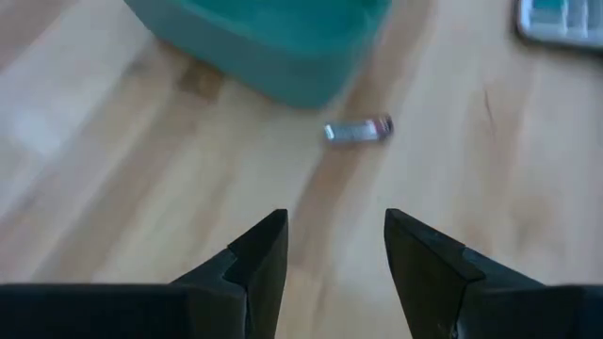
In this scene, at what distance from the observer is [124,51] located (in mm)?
250

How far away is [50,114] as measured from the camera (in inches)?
8.96

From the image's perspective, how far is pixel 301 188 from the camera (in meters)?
0.210

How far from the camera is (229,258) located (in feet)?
0.229

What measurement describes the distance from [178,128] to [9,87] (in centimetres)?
14.0

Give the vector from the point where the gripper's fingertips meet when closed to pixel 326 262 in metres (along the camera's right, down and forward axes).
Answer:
(0.002, 0.039, 0.084)

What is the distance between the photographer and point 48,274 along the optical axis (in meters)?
0.188

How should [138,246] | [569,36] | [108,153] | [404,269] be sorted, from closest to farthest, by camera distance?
[404,269] → [138,246] → [108,153] → [569,36]

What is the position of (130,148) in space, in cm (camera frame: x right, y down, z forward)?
(-12.7, -1.7, 21.9)

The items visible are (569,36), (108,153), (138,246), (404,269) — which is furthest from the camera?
(569,36)

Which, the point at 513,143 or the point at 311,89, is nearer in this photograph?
the point at 311,89

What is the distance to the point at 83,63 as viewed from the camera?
24.5cm

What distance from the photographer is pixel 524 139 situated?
22.7 centimetres

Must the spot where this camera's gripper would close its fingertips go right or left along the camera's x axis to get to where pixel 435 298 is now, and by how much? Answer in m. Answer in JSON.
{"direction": "right", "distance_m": 0.019}

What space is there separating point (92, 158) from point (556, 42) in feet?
1.233

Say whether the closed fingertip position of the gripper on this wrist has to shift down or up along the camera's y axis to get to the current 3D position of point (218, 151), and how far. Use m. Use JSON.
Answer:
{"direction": "up", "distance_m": 0.033}

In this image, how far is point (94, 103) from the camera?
0.761 feet

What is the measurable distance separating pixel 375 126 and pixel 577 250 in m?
0.154

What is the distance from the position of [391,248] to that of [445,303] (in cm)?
3.1

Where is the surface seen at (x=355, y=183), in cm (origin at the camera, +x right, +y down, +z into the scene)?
(3.4, 0.8, 21.2)

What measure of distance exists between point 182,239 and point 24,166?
128 millimetres

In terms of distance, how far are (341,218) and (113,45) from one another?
0.233m

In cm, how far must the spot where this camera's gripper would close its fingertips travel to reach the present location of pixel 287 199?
10.1

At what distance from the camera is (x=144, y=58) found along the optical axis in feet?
0.812

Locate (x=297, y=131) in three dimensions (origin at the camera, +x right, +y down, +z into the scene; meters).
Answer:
(-0.007, -0.029, 0.226)

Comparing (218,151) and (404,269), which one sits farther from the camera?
(218,151)

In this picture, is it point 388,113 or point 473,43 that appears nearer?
point 388,113
